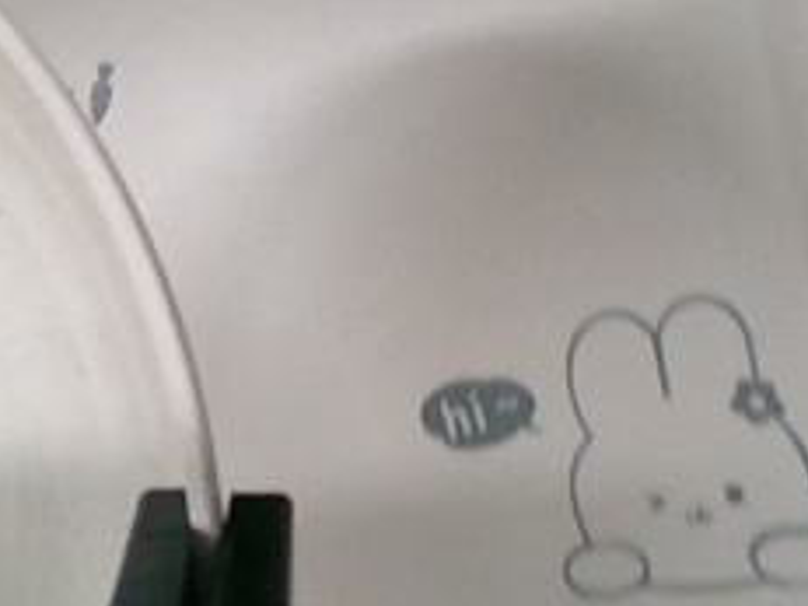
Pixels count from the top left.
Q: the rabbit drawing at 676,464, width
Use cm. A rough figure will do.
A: Around 5 cm.
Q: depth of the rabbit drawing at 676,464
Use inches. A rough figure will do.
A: Around 11 in.
